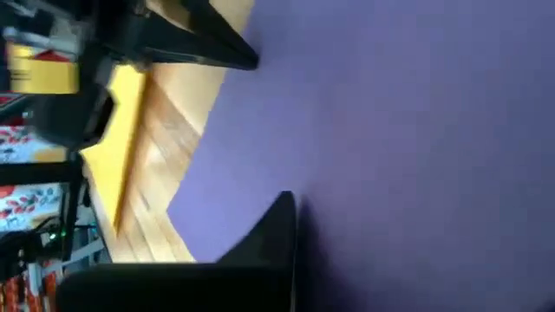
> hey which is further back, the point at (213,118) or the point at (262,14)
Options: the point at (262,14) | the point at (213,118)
the point at (213,118)
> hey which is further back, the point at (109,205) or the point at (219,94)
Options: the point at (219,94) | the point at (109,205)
the point at (109,205)
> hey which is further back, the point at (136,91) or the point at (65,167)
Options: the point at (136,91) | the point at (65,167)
the point at (65,167)
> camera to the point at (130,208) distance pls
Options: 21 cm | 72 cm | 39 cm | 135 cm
39 cm
